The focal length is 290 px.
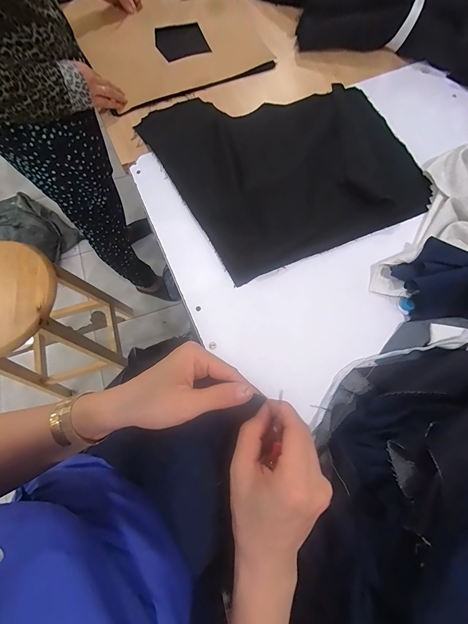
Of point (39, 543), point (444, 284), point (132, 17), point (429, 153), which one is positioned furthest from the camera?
point (132, 17)

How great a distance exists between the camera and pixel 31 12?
0.464 meters

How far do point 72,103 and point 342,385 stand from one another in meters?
0.702

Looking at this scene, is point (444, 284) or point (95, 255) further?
point (95, 255)

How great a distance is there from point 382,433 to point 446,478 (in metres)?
0.078

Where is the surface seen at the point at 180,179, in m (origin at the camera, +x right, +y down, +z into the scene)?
(-0.103, -0.255, 0.557)

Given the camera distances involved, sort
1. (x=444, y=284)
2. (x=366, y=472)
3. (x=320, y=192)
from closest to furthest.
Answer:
(x=366, y=472), (x=444, y=284), (x=320, y=192)

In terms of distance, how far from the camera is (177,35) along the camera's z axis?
700 mm

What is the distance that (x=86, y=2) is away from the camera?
0.707 metres

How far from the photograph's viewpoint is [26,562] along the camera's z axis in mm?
172

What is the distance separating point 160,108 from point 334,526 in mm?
797

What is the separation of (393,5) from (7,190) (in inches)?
62.96

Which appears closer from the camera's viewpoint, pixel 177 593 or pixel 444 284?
pixel 177 593

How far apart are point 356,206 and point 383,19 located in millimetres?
471

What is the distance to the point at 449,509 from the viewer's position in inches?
10.40

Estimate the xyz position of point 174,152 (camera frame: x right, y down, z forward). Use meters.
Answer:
(-0.116, -0.314, 0.570)

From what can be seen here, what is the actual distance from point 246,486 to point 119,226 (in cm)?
88.5

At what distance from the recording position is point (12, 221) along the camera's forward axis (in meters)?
1.273

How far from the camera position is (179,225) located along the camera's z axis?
0.515 m

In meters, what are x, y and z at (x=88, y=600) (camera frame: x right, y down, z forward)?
(-0.094, 0.185, 0.186)

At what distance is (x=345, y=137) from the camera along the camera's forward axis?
54.5 cm

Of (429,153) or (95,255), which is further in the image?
(95,255)

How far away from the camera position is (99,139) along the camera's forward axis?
26.90 inches
